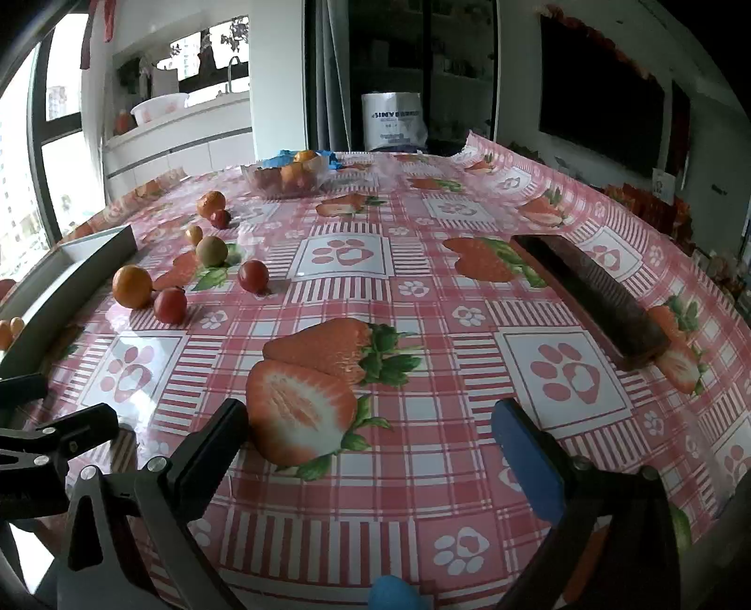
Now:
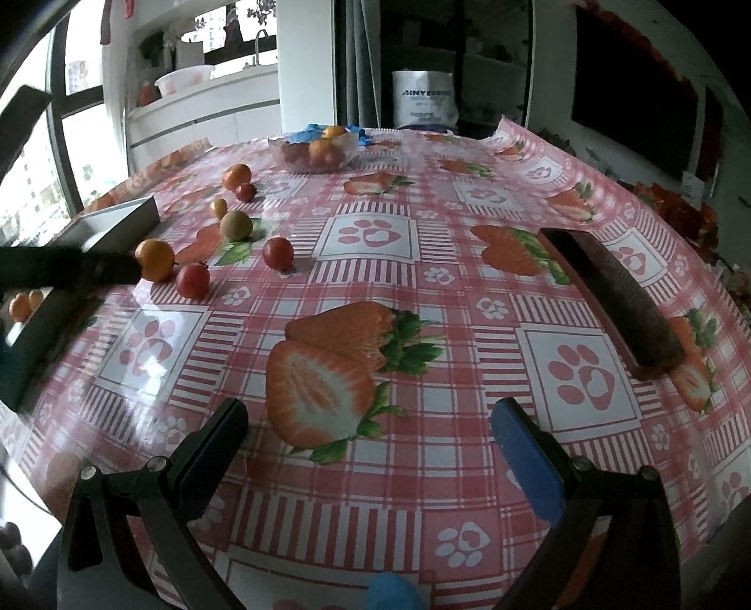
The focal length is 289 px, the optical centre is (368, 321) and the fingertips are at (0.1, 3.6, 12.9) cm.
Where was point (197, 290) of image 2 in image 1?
[175, 314]
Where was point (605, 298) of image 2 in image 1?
[582, 296]
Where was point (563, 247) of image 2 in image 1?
[536, 252]
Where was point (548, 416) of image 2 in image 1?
[536, 415]
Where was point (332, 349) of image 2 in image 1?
[310, 366]
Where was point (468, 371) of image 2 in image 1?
[449, 378]
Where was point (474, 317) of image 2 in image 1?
[452, 326]
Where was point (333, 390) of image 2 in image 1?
[315, 406]
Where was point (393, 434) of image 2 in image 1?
[378, 445]
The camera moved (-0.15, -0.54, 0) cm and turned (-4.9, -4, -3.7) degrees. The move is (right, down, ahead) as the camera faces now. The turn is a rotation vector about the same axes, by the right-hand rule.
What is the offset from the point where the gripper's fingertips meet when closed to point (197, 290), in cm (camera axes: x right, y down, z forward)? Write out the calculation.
Same point in image 1: (175, 314)
Lens distortion: too large to triangulate
Estimated depth ≈ 16.5 cm
Right of the camera ≈ -11.2 cm
Down from the camera ≈ -2.0 cm
Offset = (right, down, depth) - fingertips = (-11.2, -2.0, 16.5) - (0.1, 3.6, 12.9) = (-11.3, -5.6, 3.6) cm
Is that point where the fingertips would close? no
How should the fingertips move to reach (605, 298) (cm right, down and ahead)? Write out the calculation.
Same point in image 1: (582, 296)
Lens distortion: too large to triangulate
Estimated depth ≈ 15.6 cm
Right of the camera ≈ 17.1 cm
Down from the camera ≈ -1.7 cm
Offset = (right, down, depth) - fingertips = (17.1, -1.7, 15.6) - (0.1, 3.6, 12.9) = (17.0, -5.3, 2.7) cm
Is that point where the fingertips would close? no
